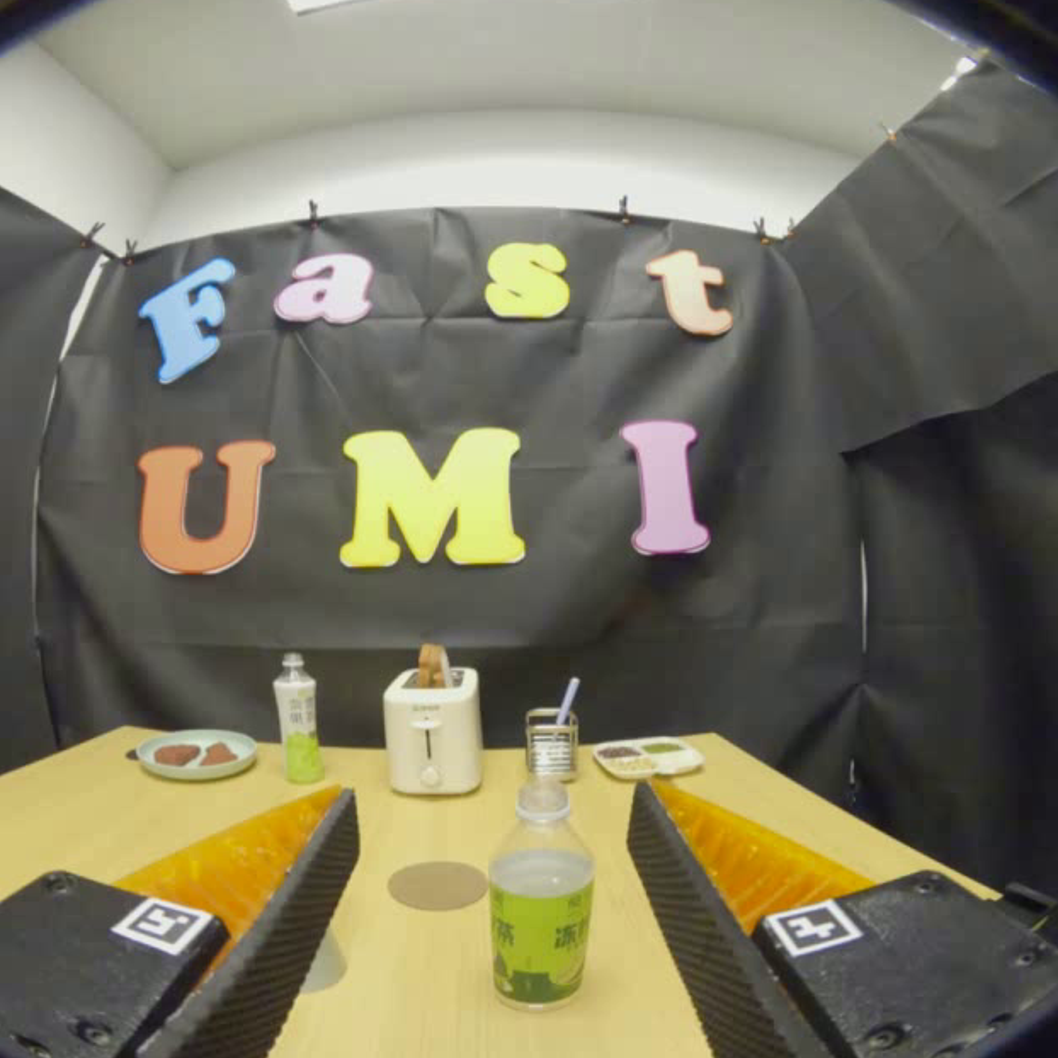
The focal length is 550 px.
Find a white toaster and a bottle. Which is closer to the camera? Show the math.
White toaster: at (431, 716), depth ≈ 68.5 cm
Bottle: at (545, 864), depth ≈ 24.7 cm
Compare the depths: 24.7 < 68.5
Answer: bottle
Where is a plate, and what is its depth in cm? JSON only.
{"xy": [189, 771], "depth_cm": 65.6}
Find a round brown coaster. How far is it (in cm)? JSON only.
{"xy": [439, 887], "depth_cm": 44.8}
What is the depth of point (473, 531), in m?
1.021
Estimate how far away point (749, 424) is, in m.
1.040
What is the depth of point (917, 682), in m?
0.810
